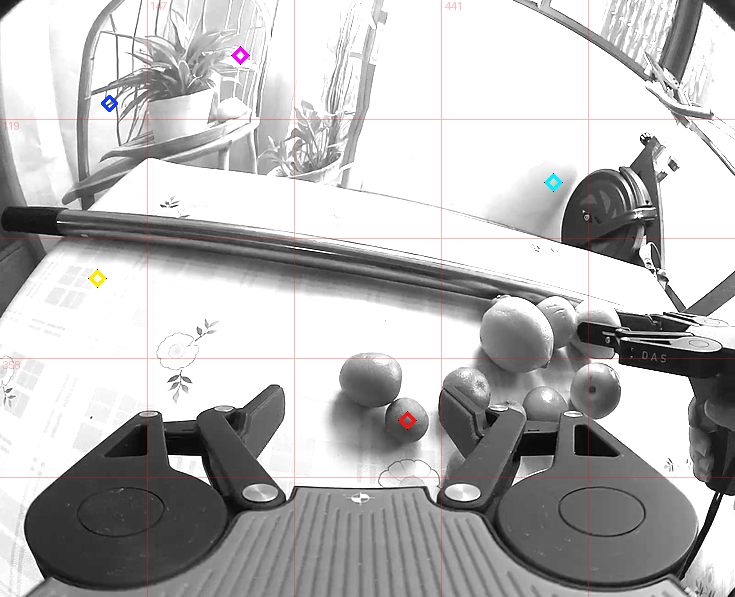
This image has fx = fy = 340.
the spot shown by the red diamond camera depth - 19.5cm
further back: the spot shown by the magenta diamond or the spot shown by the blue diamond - the spot shown by the magenta diamond
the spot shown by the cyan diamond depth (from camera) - 128.5cm
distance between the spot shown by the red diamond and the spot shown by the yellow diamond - 27.5cm
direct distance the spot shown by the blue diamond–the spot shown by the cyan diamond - 158.2cm
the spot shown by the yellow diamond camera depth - 23.4cm
